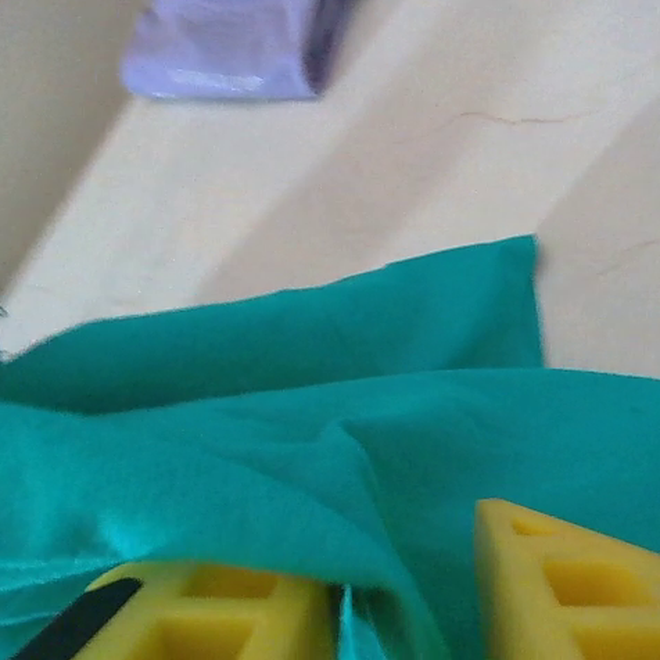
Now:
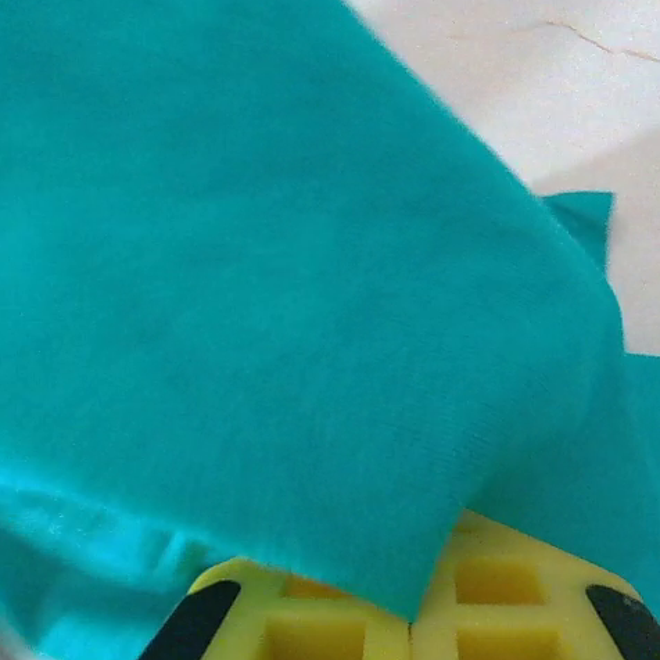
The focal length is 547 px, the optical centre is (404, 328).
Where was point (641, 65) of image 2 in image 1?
[536, 130]
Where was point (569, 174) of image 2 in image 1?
[496, 226]
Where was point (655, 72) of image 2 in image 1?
[547, 133]
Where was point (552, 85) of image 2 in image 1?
[474, 161]
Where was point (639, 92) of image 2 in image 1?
[538, 151]
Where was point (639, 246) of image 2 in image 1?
[556, 268]
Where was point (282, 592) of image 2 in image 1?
on the gripper
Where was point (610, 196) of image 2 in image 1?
[527, 236]
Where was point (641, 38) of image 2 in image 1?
[533, 109]
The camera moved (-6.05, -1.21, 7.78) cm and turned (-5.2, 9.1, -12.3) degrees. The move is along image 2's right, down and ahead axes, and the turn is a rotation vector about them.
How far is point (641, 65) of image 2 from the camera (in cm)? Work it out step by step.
Same point in image 1: (536, 130)
Lens distortion: small
Corrected for the turn = (536, 130) rotated by (5.2, -9.1, 12.3) degrees = (494, 103)
Shift in x = 494 - 641 = -147 px
Pixels from centre = 494 - 404 = 90 px
Depth = (focal length * move right - pixels from centre * move ahead) / shift = (547 * (-6.05) - 90 * 7.78) / (-147) = (-3309.35 - 700.2) / (-147) = -4009.55 / (-147) = 27.3 cm
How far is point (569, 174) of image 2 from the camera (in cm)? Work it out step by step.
Same point in image 1: (496, 226)
Lens distortion: small
Corrected for the turn = (496, 226) rotated by (5.2, -9.1, 12.3) degrees = (435, 189)
Shift in x = 435 - 569 = -134 px
Pixels from centre = 435 - 404 = 31 px
Depth = (focal length * move right - pixels from centre * move ahead) / shift = (547 * (-6.05) - 31 * 7.78) / (-134) = (-3309.35 - 241.18) / (-134) = -3550.53 / (-134) = 26.5 cm
